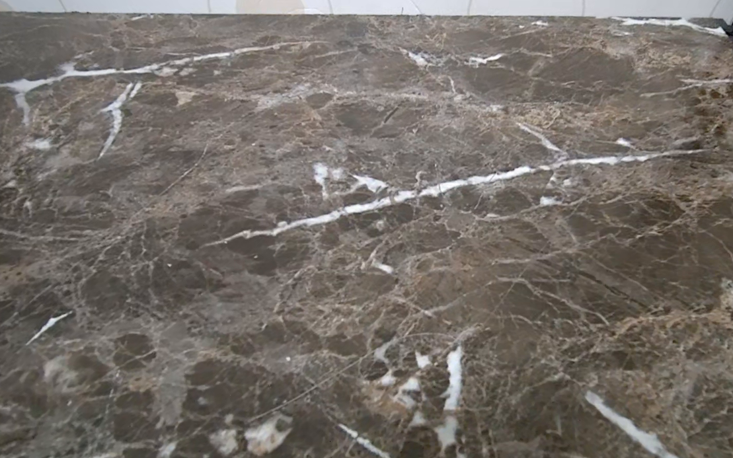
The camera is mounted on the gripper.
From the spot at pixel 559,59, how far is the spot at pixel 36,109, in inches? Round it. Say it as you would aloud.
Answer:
Thirteen inches
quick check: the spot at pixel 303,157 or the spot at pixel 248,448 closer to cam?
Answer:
The spot at pixel 248,448
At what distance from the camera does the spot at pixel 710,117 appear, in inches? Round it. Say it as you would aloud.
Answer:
Ten inches
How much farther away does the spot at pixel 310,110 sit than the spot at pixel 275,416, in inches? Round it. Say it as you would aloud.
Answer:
Five inches
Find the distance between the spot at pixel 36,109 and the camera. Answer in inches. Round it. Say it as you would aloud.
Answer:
Thirteen inches
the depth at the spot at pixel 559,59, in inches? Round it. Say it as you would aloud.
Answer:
Twelve inches
